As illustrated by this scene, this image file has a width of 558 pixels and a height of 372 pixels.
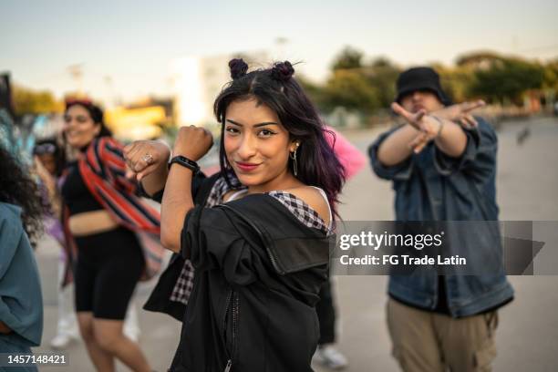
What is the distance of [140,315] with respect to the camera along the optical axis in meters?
4.73

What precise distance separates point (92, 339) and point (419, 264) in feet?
6.96

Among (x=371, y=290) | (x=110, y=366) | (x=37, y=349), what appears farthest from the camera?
(x=371, y=290)

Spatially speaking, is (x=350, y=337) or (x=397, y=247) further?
(x=350, y=337)

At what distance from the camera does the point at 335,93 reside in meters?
46.8

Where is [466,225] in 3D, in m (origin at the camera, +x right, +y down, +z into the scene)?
(0.87, 0.18, 2.28)

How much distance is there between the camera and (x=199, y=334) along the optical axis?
56.7 inches

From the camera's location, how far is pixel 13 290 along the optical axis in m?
1.81

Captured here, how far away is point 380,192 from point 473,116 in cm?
809

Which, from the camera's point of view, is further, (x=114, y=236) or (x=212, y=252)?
(x=114, y=236)

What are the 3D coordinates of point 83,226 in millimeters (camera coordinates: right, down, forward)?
(-1241, 257, 3135)

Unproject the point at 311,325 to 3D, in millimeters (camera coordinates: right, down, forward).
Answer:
(95, 409, 1444)

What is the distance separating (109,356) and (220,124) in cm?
195

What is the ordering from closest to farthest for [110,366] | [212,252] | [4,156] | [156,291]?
[212,252] < [156,291] < [4,156] < [110,366]

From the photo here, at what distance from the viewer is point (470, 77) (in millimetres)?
6301

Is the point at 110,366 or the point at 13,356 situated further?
the point at 110,366

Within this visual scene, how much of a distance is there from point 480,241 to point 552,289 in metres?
2.74

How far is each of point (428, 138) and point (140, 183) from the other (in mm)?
1153

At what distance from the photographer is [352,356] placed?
3.66 m

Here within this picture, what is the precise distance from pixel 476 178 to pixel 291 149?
118cm

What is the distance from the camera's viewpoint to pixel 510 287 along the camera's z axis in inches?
95.0

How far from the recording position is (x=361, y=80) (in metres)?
48.8

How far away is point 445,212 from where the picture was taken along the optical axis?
2.34 m
